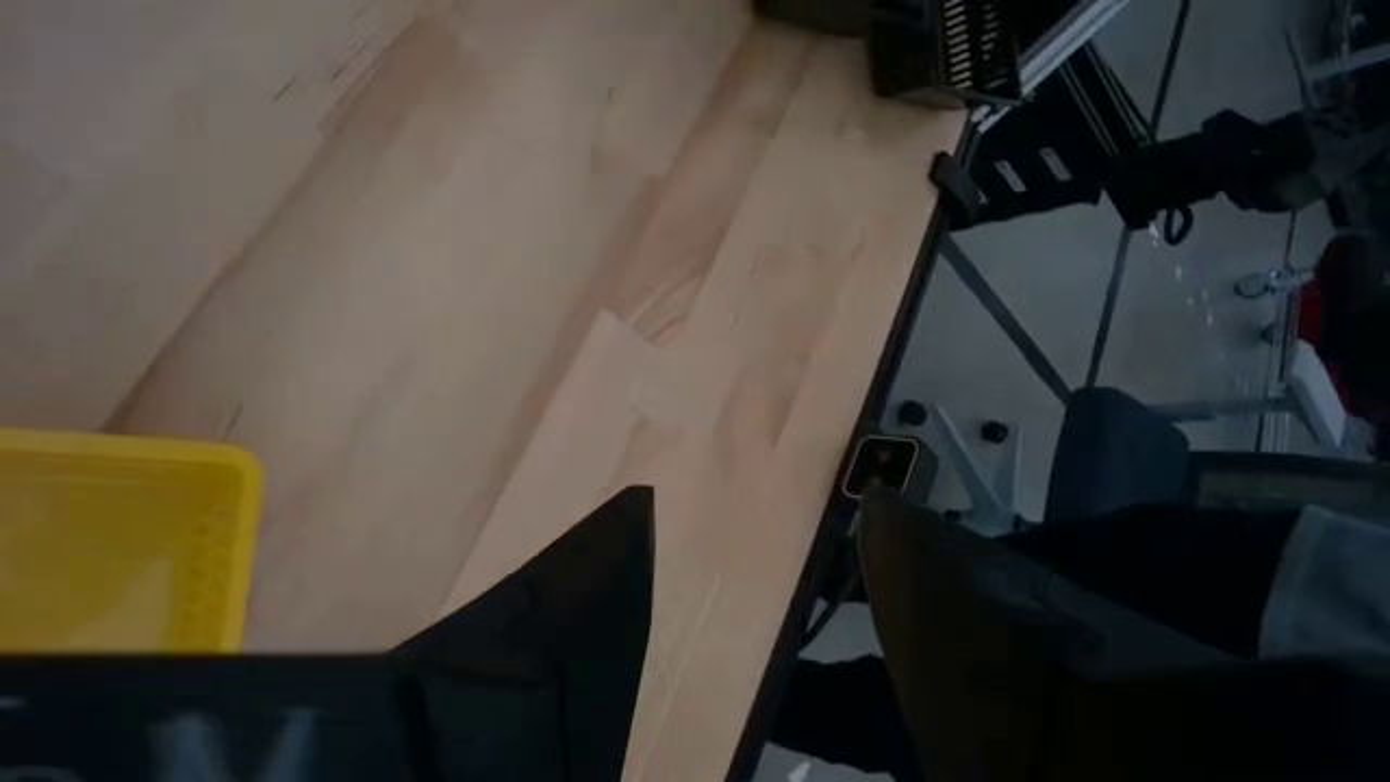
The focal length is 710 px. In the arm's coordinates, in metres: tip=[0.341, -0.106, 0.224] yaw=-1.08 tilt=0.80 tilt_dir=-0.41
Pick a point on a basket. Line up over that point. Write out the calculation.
Basket: at (109, 546)
Going straight down, the gripper lands at: (373, 496)
Error right in the image ~ -0.084 m
Error up in the image ~ -0.015 m
Image right, in the arm's axes = (cos(yaw), sin(yaw)) = (cos(-1.08), sin(-1.08)) = (0.471, -0.882)
Image up, in the arm's axes = (-sin(yaw), cos(yaw)) = (0.882, 0.471)
Move = error right * image right + error up * image up = -0.084 * (0.471, -0.882) + (-0.015) * (0.882, 0.471) = (-0.053, 0.067) m
New position = tip + move = (0.341, -0.106) + (-0.053, 0.067) = (0.288, -0.039) m
Distance to move = sqrt((-0.053)**2 + 0.067**2) = 0.085 m
Lined up before the move (within 0.02 m)? 0.085 >= 0.02, so no
